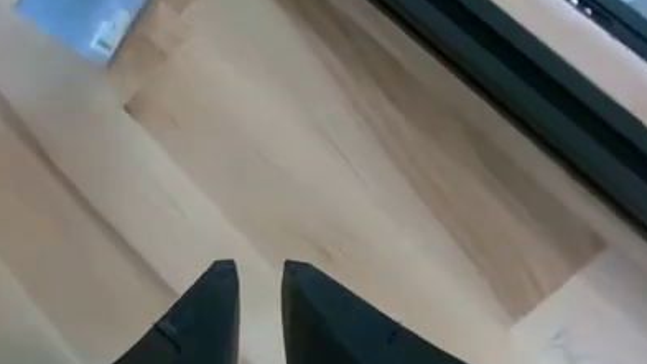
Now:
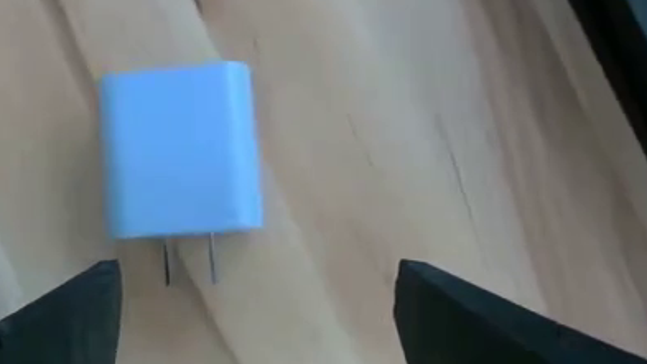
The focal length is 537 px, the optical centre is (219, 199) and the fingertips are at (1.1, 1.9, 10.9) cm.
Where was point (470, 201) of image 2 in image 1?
[362, 175]
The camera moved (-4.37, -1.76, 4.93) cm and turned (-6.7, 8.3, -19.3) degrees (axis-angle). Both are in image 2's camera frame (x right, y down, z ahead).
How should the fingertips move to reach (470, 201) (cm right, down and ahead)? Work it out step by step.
In image 1: (362, 175)
Lens distortion: small
With the camera's turn undone = (362, 175) rotated by (6.7, -8.3, 19.3) degrees = (294, 149)
Shift in x = 294 - 470 = -176 px
Pixels from centre = 294 - 219 = 75 px
Depth = (focal length * move right - pixels from centre * move ahead) / shift = (537 * (-4.37) - 75 * 4.93) / (-176) = (-2346.69 - 369.75) / (-176) = -2716.44 / (-176) = 15.4 cm
Right of the camera = (x - centre x) * depth / focal length = (470 - 219) * 15.4 / 537 = 7.2 cm
Down from the camera = (y - centre y) * depth / focal length = (201 - 199) * 15.4 / 537 = 0.1 cm
From the fingertips = (right, down, depth) - fingertips = (7.2, 0.1, 15.4) - (1.1, 1.9, 10.9) = (6.1, -1.8, 4.5) cm
Between the fingers? no
